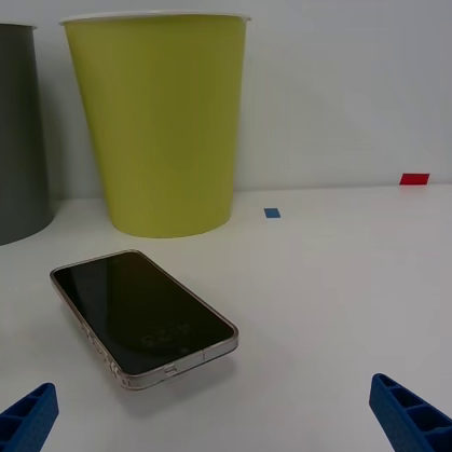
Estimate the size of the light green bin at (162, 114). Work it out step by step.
Real size ≈ 22.8 cm
Edge pixels: (154, 13), (154, 236)
Apparent size = 236 − 13 = 223 px
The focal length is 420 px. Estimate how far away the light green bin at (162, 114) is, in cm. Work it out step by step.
Depth = focal length × real size ÷ apparent size = 420 × 22.8 ÷ 223 = 42.9 cm
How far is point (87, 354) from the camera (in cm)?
31.0
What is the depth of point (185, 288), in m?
0.313
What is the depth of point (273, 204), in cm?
60.2
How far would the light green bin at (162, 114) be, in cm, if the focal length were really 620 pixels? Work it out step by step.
Depth = focal length × real size ÷ apparent size = 620 × 22.8 ÷ 223 = 63.4 cm
